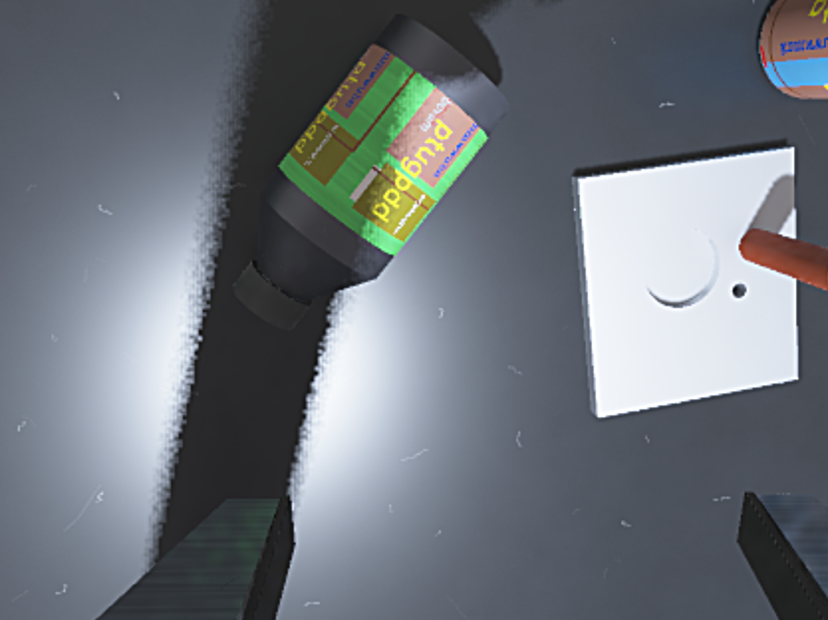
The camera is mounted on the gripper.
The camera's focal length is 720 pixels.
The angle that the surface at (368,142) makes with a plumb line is 71°.
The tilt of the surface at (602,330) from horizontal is 1°.
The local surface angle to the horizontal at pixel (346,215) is 1°.
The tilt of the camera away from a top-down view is 17°.
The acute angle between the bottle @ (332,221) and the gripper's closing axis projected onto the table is 51°.
